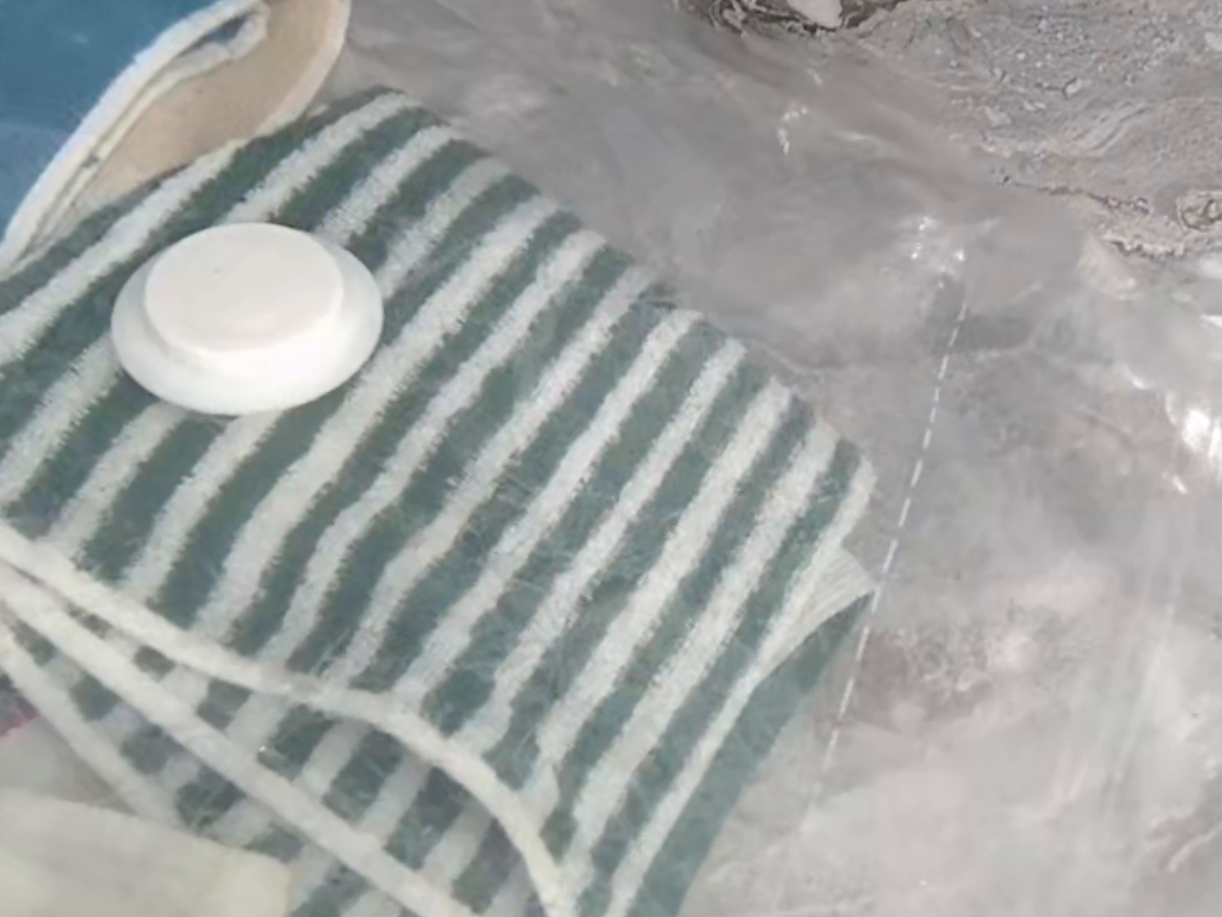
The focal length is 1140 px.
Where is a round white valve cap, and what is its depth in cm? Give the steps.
Location: (248, 311)
Opposite edges: (246, 223), (246, 413)
Size in the image = 413 - 223 = 190 px
Actual size: about 4.1 cm
Distance = focal length * actual size / size in the image = 1140 * 4.1 / 190 = 24.6 cm
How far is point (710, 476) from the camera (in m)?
0.292
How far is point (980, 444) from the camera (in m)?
0.354
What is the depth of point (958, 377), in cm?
36.2
